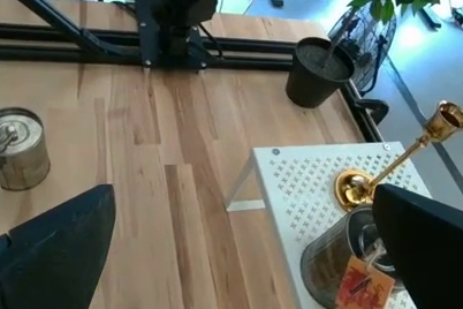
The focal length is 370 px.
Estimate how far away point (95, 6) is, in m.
0.79
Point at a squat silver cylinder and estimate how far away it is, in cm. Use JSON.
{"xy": [10, 135], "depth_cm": 46.3}
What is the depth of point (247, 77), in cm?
77.5
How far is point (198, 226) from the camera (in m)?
0.55
